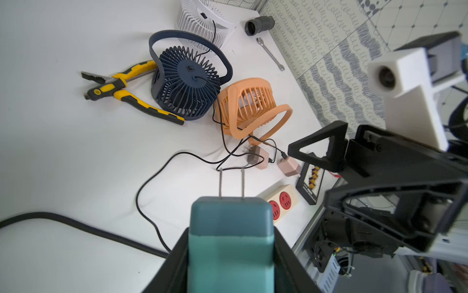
Relative to the gripper, the dark fan at pixel (187, 82) is on the left.
Side of the gripper the orange fan at pixel (249, 109) is on (as seen in the image): right
best vertical move in the frame to get closer to the dark fan at pixel (187, 82): up
